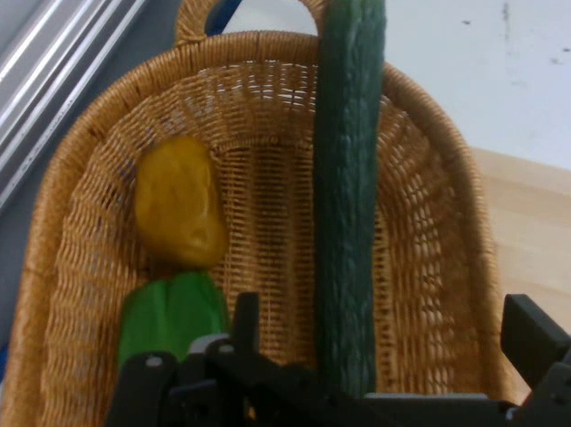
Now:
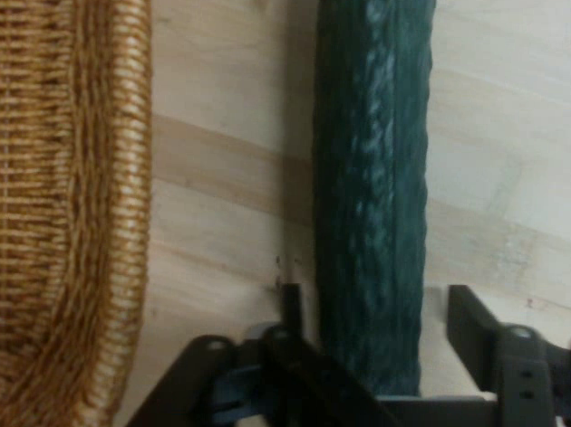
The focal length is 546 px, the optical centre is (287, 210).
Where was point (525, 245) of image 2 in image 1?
out of view
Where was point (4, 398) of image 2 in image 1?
out of view
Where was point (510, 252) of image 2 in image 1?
out of view
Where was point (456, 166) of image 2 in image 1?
out of view
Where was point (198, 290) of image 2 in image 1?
out of view
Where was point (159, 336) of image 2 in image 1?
out of view
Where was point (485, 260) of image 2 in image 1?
out of view
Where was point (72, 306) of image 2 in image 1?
out of view
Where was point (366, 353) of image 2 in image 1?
out of view
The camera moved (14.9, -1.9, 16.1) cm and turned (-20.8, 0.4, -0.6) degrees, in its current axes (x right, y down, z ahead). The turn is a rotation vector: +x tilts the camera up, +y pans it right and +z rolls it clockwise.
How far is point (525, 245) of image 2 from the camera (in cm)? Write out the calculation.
Match in image 1: out of view, so can't triangulate
Depth by eye ≈ 21.1 cm
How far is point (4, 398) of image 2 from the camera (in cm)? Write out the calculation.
Match in image 1: out of view, so can't triangulate
Depth by eye ≈ 20.5 cm
